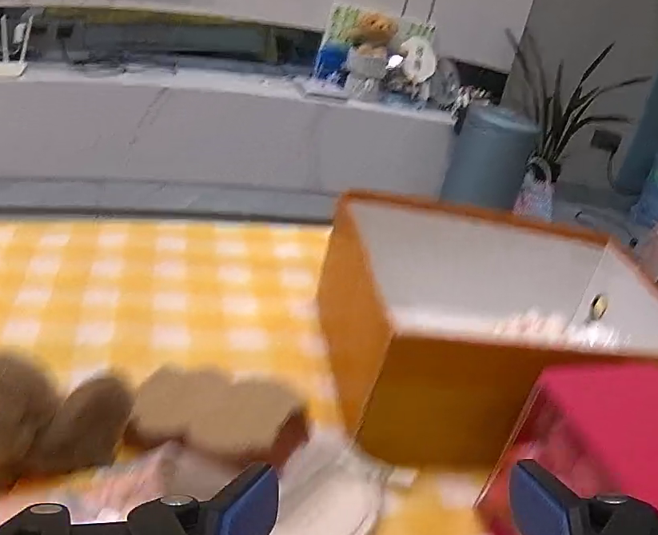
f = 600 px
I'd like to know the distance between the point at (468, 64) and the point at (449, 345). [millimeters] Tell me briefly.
The point at (468, 64) and the point at (449, 345) sit about 1959 millimeters from each other.

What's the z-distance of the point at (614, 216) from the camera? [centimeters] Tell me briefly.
The point at (614, 216) is at a depth of 246.7 centimeters.

